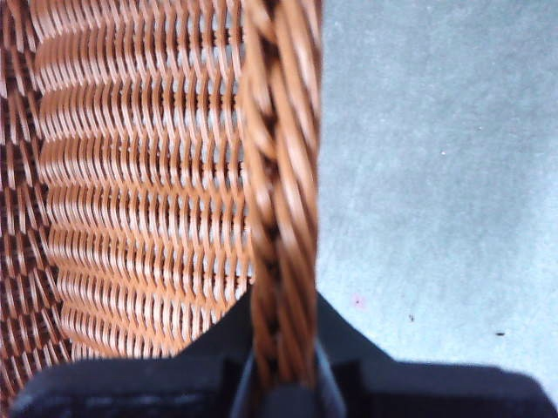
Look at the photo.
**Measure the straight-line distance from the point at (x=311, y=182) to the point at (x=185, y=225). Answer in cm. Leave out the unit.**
11.9

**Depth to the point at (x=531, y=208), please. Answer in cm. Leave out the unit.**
24.8

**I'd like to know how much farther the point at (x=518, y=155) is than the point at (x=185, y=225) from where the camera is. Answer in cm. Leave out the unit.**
6.4

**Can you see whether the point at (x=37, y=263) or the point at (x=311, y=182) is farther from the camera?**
point at (x=37, y=263)

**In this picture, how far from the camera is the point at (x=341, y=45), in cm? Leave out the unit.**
28.7

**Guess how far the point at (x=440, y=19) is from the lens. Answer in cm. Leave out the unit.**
26.2

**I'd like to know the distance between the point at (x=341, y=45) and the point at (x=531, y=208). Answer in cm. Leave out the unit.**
16.9

